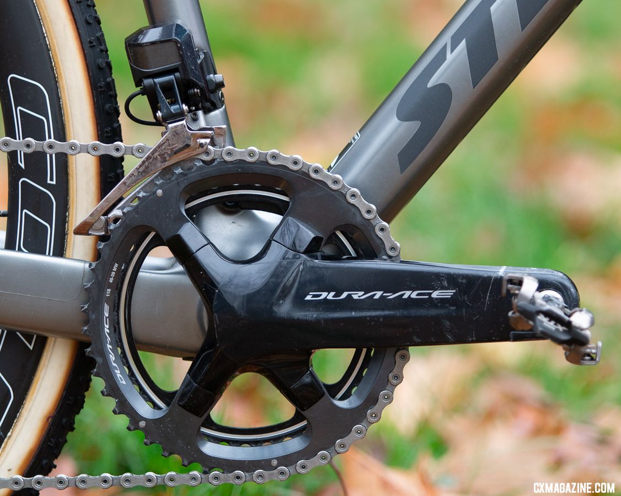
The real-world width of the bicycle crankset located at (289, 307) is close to 18.3 centimeters.
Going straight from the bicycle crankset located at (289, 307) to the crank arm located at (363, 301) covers 4.2 centimeters.
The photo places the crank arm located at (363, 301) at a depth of 64.6 centimeters.
